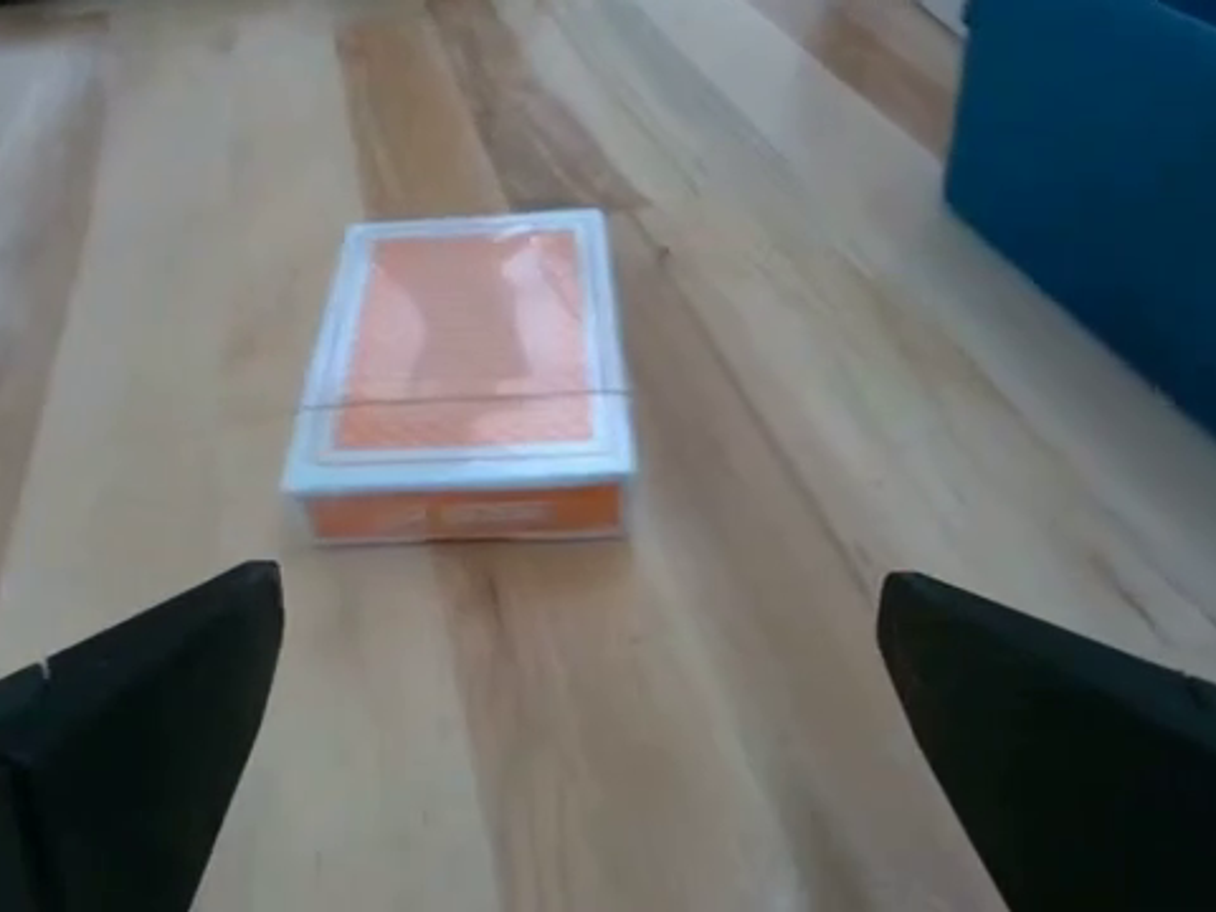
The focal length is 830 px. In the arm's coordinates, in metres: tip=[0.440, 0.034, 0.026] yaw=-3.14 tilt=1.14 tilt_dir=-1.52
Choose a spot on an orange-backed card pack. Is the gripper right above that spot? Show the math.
Orange-backed card pack: pixel (464, 406)
Spot straight below the gripper: (592, 735)
Gap right in the image ~ -0.021 m
Gap up in the image ~ 0.060 m
Image right, in the arm's axes = (cos(yaw), sin(yaw)) = (cos(-3.14), sin(-3.14)) = (-1.000, -0.002)
Image up, in the arm's axes = (-sin(yaw), cos(yaw)) = (0.002, -1.000)
Move = gap right * image right + gap up * image up = -0.021 * (-1.000, -0.002) + 0.060 * (0.002, -1.000) = (0.021, -0.060) m
New position = tip + move = (0.440, 0.034) + (0.021, -0.060) = (0.461, -0.026) m
Length of the move = sqrt(0.021**2 + (-0.060)**2) = 0.064 m
Lined up (within 0.02 m)? 0.064 >= 0.02, so no
